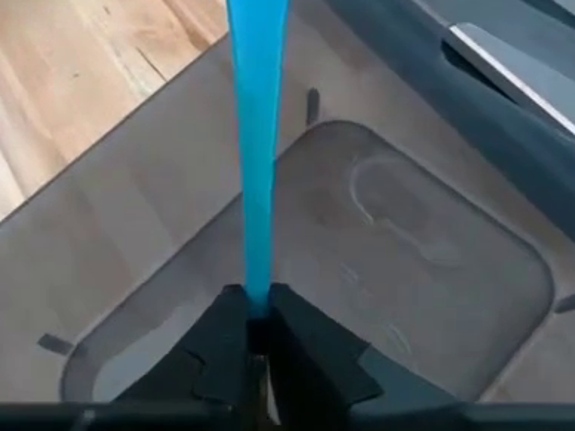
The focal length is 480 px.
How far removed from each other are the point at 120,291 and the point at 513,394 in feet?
0.496

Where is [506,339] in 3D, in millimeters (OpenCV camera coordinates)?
(78, 46, 188)

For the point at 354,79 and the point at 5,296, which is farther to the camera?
the point at 354,79

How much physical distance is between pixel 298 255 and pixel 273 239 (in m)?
0.012

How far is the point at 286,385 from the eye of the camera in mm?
82

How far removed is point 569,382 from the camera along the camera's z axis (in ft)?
0.601

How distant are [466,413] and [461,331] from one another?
16.1cm

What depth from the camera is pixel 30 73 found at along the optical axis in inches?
9.23

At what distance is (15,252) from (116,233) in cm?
4.6

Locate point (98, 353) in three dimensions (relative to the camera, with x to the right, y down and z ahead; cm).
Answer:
(-7.5, 5.5, 18.1)

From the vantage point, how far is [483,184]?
0.687 feet

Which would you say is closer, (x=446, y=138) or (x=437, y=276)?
(x=437, y=276)

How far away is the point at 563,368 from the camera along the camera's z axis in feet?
0.607

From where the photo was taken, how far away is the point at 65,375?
0.581ft

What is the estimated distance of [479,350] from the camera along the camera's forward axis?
0.186 meters

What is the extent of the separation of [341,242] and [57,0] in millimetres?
207

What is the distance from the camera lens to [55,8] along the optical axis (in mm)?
252

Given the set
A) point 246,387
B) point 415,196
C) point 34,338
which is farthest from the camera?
point 415,196

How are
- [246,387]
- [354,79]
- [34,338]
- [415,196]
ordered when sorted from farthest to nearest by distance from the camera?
[354,79] → [415,196] → [34,338] → [246,387]

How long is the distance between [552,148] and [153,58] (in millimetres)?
183

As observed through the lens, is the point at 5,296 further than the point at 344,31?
No

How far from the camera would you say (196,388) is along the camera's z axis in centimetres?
6.0

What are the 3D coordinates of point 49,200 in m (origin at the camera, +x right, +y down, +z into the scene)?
(-0.109, -0.007, 0.206)
